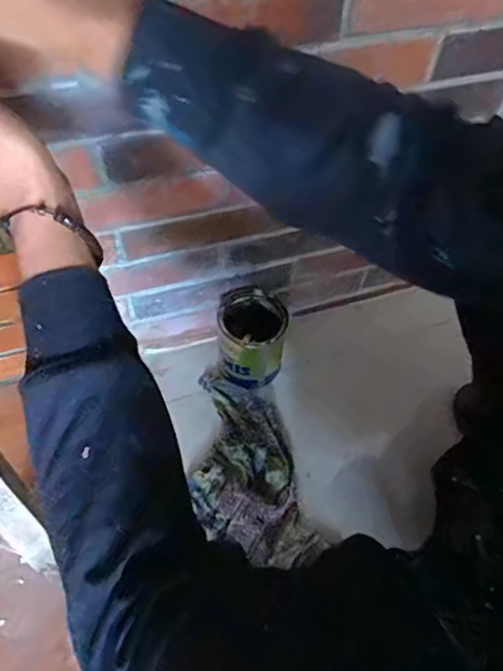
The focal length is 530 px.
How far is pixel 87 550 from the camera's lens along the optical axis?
0.287m

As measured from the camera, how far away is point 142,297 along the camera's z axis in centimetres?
73.0

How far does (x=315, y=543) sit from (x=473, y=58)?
23.62 inches

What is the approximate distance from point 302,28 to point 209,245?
0.278 meters

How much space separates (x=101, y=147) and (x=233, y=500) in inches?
18.01

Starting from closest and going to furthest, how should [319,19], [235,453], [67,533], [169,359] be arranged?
[67,533]
[319,19]
[235,453]
[169,359]

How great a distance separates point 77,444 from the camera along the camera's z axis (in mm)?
304

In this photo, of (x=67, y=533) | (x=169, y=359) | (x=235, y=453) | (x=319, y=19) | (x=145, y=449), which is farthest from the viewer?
(x=169, y=359)

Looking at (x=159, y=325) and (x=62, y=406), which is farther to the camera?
(x=159, y=325)

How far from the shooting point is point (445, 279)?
333 millimetres

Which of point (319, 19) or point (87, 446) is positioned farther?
point (319, 19)

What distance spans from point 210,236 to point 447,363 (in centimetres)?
45.0

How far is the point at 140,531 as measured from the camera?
0.297 m

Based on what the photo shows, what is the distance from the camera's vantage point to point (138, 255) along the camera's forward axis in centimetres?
66.1

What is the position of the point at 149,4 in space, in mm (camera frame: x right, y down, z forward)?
(-56, -183, 295)

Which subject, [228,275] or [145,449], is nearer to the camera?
[145,449]

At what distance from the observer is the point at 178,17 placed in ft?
0.976

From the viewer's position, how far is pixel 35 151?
12.60 inches

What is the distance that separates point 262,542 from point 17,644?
11.65 inches

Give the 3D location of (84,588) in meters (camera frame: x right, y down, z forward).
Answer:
(-0.087, 0.132, 0.278)

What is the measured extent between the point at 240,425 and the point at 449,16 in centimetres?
55.0

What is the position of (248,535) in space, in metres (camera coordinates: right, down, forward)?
(-0.004, 0.250, 0.667)

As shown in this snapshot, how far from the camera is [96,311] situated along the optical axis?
33.1 centimetres
